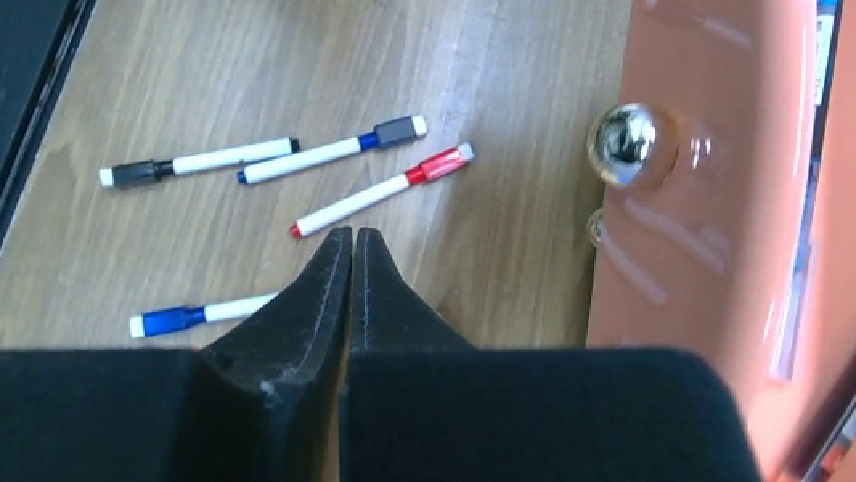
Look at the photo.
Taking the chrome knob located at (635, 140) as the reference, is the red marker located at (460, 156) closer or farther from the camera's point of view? farther
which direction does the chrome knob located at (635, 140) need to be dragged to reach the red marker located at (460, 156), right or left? left
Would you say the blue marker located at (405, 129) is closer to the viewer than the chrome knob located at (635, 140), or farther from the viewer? farther
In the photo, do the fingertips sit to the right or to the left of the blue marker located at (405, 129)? left
